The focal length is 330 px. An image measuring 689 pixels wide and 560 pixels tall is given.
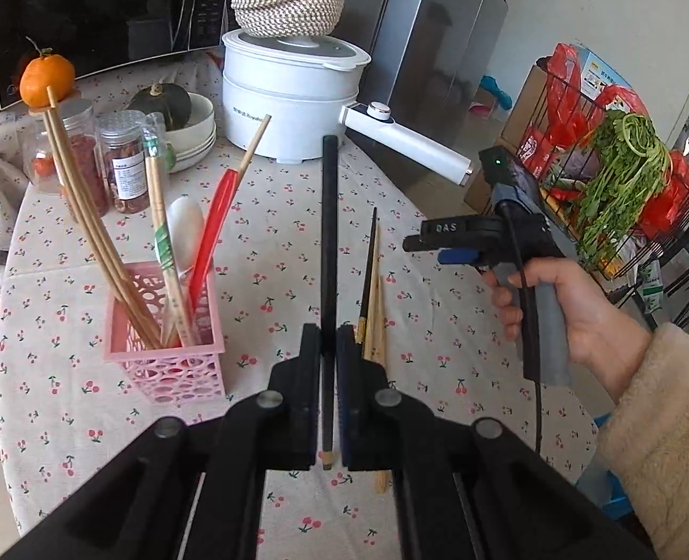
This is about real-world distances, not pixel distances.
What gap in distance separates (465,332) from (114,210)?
456 mm

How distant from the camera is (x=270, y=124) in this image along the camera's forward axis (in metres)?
0.416

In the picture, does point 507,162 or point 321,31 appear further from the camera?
point 321,31

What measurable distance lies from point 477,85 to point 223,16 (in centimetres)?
101.7

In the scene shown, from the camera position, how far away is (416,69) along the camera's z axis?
0.576 m

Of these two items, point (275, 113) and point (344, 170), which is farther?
point (344, 170)

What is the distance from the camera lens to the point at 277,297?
13.07 inches

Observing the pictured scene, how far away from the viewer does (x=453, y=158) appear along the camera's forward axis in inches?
16.50

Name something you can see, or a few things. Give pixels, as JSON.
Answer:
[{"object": "black chopstick", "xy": [327, 238]}]

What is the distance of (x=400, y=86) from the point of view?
0.569m

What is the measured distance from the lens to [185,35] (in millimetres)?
420

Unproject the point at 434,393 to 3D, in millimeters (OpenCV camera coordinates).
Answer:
(89, 113, 301)

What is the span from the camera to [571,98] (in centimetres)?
34.6

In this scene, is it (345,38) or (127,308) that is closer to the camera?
(127,308)

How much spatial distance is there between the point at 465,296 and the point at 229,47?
0.462m

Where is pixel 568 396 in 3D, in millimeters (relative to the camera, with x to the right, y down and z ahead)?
(289, 156, 333)

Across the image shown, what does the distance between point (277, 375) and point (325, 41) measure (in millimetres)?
550

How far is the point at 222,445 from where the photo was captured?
64 millimetres
